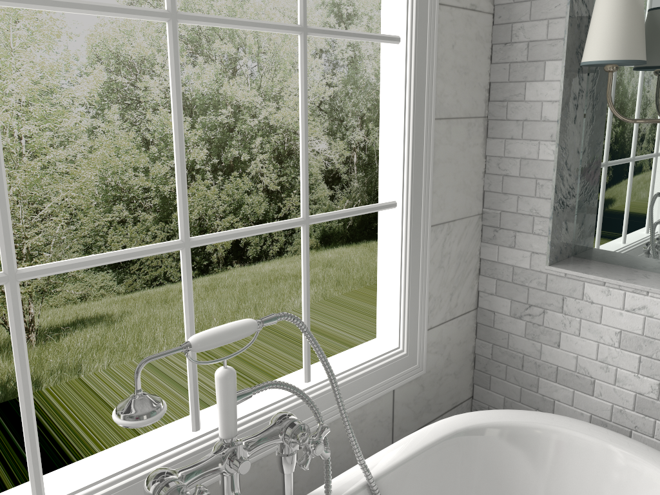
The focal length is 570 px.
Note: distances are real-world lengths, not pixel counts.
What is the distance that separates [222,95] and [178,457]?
20.4ft

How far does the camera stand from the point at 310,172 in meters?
8.34

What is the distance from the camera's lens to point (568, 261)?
6.85 ft

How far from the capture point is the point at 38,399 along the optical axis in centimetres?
598

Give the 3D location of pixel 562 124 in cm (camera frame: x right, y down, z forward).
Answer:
(79, -34, 193)

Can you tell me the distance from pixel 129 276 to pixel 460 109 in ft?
18.2

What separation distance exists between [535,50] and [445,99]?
0.36m

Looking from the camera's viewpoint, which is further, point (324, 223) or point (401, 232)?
point (324, 223)

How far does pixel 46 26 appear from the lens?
5.68m

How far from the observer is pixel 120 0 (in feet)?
20.1

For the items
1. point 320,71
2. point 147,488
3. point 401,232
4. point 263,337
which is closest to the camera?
point 147,488

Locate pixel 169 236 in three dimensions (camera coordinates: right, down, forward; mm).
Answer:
(-1950, 163, 6953)

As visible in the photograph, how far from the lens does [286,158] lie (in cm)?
800

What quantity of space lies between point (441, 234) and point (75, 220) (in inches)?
204

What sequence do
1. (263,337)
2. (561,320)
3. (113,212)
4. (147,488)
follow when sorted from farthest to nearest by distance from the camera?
(263,337), (113,212), (561,320), (147,488)

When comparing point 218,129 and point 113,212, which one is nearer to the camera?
point 113,212

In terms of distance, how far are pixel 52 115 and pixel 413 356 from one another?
5179 mm

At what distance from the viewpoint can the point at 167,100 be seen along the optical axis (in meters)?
6.66

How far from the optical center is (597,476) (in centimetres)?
167

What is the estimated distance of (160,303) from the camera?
23.0 ft

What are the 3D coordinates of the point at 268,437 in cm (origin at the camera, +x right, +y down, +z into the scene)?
(-15, 52, 138)

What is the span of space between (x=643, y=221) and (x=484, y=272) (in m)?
0.58

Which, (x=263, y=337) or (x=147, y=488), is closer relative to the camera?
(x=147, y=488)
